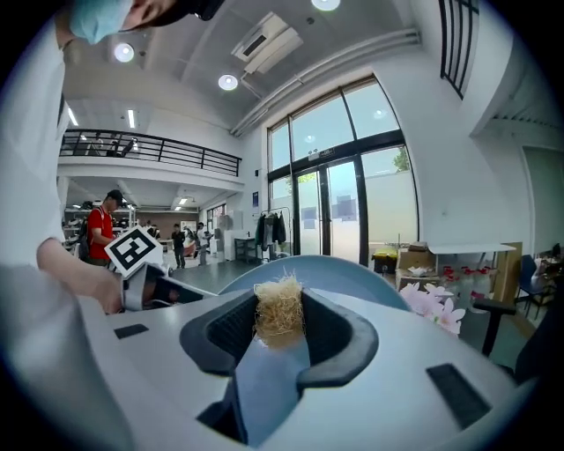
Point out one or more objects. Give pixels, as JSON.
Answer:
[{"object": "sponge", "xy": [279, 317]}, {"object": "plate", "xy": [340, 271]}]

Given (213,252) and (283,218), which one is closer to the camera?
(283,218)

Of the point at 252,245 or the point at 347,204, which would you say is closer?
the point at 347,204

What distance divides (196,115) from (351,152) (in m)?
4.757

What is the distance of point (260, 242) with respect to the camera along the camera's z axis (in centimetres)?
342.2

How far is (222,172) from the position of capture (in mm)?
4113

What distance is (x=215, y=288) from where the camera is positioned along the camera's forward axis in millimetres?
2171

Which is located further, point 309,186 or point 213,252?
point 213,252

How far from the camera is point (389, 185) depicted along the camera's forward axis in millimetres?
1924

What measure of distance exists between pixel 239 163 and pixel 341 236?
421.9cm

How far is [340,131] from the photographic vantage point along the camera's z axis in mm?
2464

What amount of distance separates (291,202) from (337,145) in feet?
5.652

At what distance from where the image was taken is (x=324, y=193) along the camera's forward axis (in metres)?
2.778

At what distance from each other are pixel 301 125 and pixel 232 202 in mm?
3557

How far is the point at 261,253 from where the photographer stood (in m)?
3.775

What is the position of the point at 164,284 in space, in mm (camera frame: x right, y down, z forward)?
(-140, 75, 123)

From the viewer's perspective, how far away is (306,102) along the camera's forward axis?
2887 mm

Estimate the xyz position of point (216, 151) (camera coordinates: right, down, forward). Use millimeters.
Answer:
(-2086, -2379, 3849)
